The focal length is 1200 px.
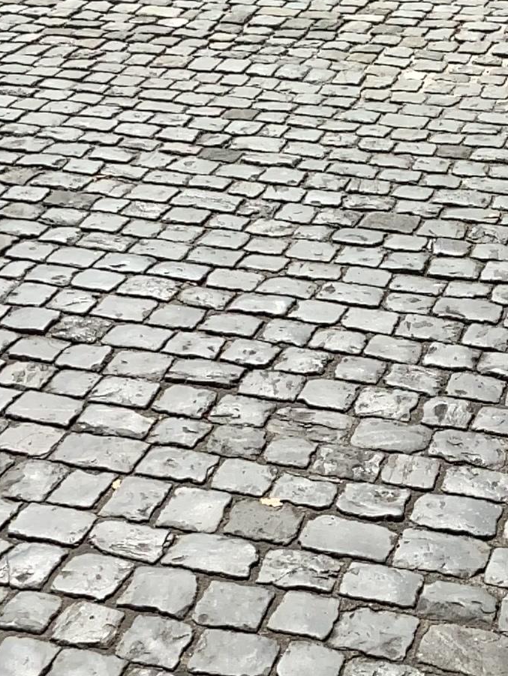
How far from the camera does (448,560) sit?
232cm

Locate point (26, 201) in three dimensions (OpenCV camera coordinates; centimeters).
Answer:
(-72, -43, 395)

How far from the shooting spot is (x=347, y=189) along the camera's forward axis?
3.86 metres

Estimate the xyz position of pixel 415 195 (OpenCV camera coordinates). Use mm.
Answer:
(510, -451, 3813)

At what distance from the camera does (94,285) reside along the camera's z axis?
11.2ft

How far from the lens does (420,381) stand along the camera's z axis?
2.89 m

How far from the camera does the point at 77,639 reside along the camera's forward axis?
85.7 inches

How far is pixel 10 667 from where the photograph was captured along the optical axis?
2.13 m

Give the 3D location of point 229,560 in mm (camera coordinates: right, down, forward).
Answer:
(-50, 440, 2350)

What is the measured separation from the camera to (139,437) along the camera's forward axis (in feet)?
8.96

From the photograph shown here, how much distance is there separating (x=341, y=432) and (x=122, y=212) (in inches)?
55.1

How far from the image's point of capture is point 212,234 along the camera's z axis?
3655 mm

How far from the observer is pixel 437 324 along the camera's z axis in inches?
123
